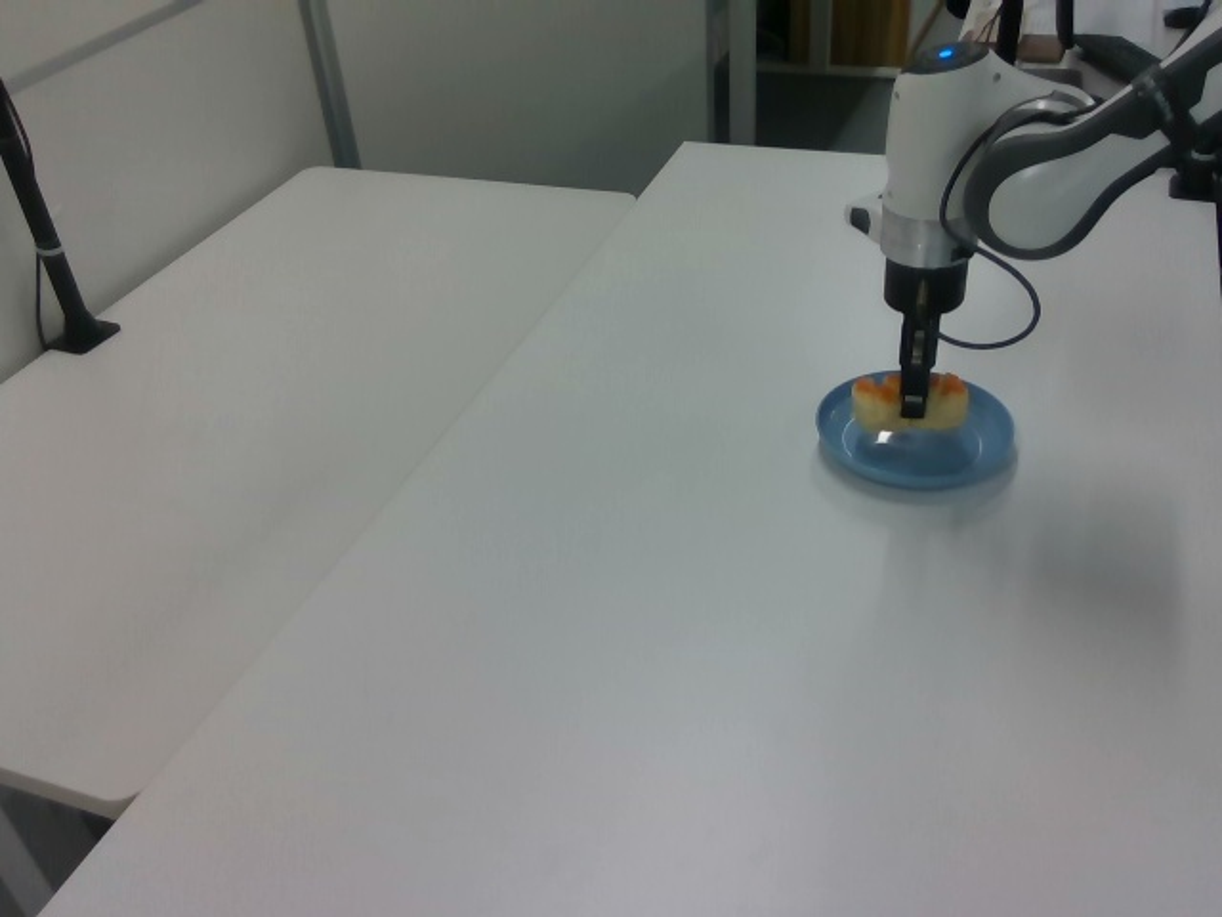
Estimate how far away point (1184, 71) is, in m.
0.826
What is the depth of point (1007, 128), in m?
0.939
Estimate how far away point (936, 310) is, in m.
1.077
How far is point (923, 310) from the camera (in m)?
1.078
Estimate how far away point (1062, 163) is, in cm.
87.4
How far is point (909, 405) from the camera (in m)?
1.155
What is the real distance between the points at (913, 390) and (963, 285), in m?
0.110
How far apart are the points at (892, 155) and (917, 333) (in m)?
0.174
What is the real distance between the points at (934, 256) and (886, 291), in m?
0.073
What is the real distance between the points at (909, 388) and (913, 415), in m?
0.045
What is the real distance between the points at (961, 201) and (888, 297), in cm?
12.0
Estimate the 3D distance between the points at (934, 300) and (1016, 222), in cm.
17.5
